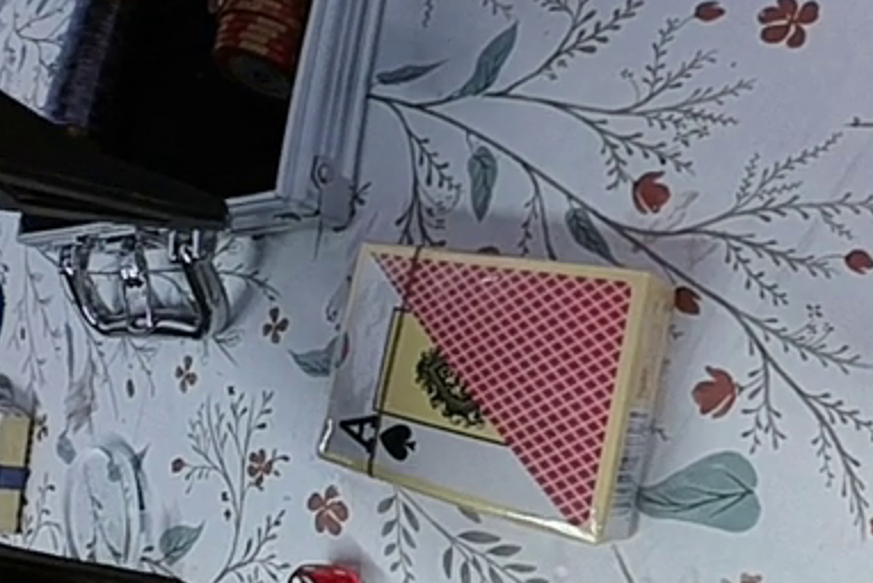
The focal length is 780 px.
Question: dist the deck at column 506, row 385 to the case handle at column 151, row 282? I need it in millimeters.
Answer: About 179 millimeters

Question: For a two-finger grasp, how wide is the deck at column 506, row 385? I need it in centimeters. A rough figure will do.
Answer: About 6 centimeters

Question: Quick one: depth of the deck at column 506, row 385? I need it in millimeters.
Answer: About 190 millimeters

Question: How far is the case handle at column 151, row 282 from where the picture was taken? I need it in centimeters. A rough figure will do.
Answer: About 29 centimeters

